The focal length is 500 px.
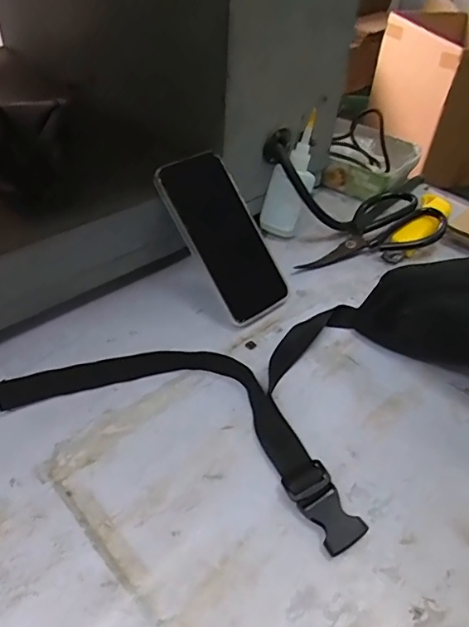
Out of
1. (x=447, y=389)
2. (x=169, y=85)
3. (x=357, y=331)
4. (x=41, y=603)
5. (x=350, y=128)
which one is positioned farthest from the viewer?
(x=350, y=128)

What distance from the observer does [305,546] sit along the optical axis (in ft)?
1.07

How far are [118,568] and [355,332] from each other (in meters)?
0.29

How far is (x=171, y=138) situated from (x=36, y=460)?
43.0 cm

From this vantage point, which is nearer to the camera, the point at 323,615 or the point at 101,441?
the point at 323,615

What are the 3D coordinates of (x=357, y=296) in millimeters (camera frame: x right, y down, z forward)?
(129, -18, 525)

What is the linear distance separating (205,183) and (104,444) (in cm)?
25.6

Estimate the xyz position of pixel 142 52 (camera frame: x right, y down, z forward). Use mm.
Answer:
(-104, -295, 564)

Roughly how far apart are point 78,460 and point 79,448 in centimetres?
1.0

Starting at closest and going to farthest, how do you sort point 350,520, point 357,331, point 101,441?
point 350,520
point 101,441
point 357,331

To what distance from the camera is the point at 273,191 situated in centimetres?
58.6

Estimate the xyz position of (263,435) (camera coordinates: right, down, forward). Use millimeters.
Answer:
(22, 92, 381)

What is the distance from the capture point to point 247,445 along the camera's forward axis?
381 millimetres

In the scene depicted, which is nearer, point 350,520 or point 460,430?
point 350,520

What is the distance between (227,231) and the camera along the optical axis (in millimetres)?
484

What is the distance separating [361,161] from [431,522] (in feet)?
1.65

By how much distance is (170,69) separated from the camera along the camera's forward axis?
545 millimetres

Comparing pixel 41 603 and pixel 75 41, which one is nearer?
pixel 41 603

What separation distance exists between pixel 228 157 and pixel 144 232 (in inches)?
4.55

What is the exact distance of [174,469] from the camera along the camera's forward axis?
36.3 cm

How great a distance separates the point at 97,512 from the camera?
336 millimetres

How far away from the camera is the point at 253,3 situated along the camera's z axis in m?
0.54

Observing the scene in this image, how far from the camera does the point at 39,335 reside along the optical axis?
45.2 cm
